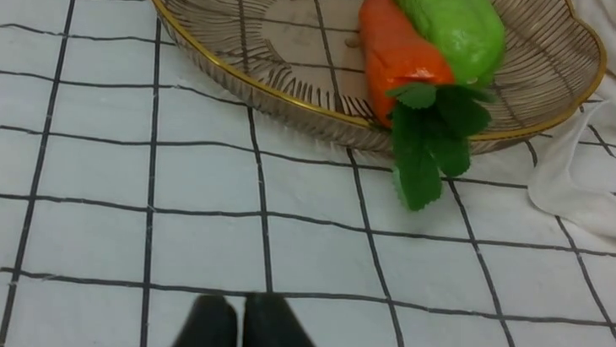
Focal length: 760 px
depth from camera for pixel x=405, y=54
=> 0.357 m
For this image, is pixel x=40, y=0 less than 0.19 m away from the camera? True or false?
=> False
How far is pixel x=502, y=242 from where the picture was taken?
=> 0.348 m
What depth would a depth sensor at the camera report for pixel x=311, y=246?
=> 0.312 m
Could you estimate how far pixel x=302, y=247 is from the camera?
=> 0.310 m
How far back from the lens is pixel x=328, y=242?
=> 0.316 m
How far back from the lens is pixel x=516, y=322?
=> 0.315 m
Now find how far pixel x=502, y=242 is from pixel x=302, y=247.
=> 0.095 m
